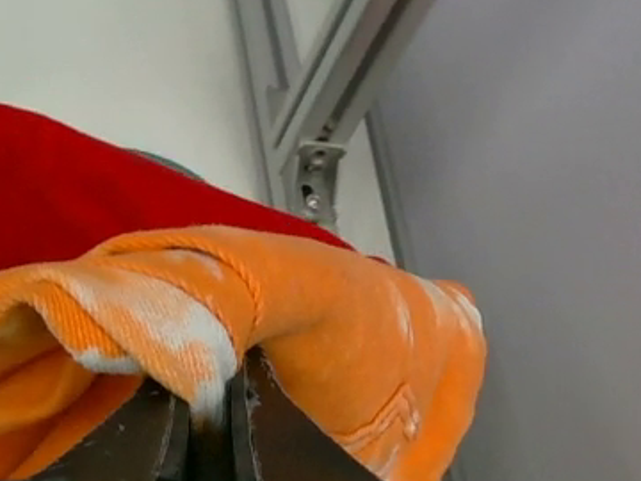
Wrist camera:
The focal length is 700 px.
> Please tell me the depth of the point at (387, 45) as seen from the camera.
Approximately 0.413 m.
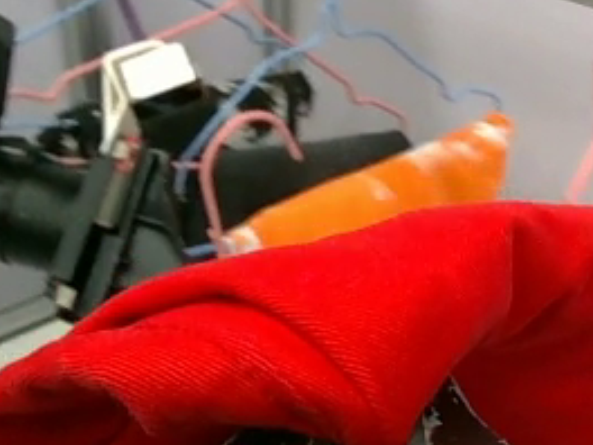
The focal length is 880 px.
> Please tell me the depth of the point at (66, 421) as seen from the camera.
Approximately 0.111 m.
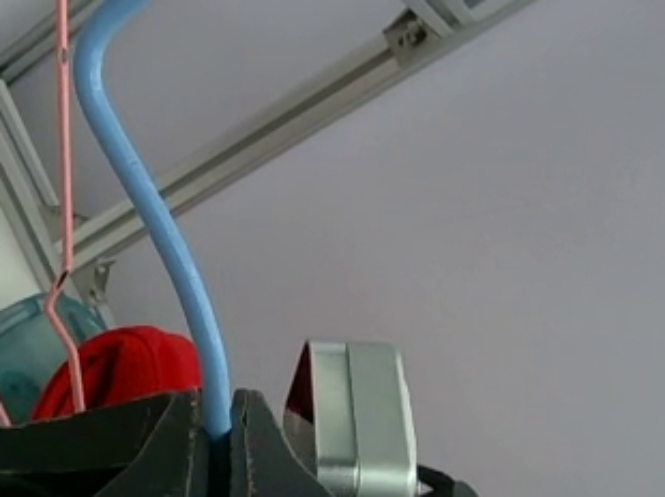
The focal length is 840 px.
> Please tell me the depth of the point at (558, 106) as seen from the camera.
Approximately 0.845 m.
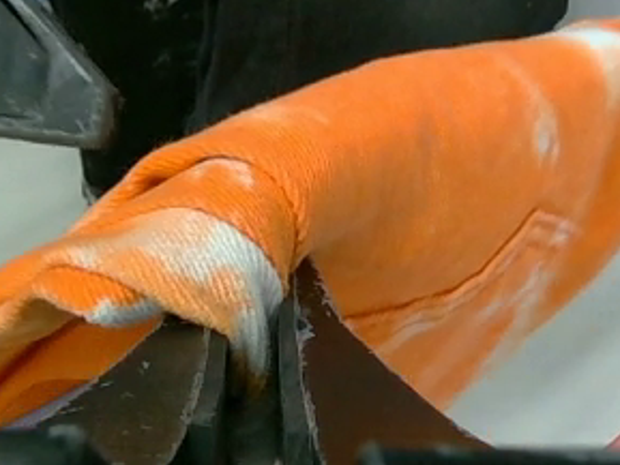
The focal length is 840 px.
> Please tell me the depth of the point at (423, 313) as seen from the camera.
Approximately 0.183 m.
